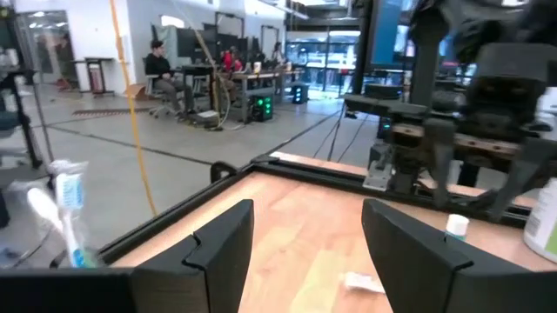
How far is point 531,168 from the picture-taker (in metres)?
0.225

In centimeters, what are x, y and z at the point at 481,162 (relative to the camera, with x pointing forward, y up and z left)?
(27.1, -0.3, -19.5)

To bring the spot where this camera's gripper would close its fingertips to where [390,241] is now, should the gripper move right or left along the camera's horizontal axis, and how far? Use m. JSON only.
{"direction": "right", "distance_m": 0.023}

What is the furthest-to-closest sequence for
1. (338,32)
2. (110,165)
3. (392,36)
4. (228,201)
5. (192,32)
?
(338,32) → (192,32) → (110,165) → (392,36) → (228,201)

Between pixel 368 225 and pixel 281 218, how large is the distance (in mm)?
436

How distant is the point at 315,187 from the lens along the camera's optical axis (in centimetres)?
66.2

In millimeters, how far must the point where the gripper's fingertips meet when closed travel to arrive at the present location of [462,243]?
53

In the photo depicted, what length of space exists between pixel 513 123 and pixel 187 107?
4.747 m

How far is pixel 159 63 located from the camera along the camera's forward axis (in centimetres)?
440.1

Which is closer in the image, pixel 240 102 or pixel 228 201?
pixel 228 201

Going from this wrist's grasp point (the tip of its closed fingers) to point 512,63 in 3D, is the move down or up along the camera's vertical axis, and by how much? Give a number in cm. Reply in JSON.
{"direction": "up", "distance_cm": 9.6}

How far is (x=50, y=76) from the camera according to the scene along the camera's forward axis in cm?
545.5

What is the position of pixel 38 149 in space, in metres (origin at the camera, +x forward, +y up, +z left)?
(2.641, 0.088, 2.293)

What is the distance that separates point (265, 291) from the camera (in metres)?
0.359

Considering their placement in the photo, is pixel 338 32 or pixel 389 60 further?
pixel 338 32

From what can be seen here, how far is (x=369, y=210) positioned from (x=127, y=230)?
6.948 ft

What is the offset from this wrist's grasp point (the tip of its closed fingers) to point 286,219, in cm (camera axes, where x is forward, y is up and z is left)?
(41.5, -9.3, -0.1)

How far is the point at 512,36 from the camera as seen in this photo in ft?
0.861

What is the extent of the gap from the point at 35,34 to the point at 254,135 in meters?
4.726

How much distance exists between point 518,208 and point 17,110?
3.361m

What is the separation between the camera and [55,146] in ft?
10.967

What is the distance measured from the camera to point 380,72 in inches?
46.85

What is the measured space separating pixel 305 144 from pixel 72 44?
5.018m

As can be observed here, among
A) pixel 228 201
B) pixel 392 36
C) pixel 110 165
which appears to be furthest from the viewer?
pixel 110 165

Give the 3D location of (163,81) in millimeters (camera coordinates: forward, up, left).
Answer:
(4455, 1239, 1866)

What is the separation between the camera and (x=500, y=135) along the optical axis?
25.3cm

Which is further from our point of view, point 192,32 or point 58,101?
point 58,101
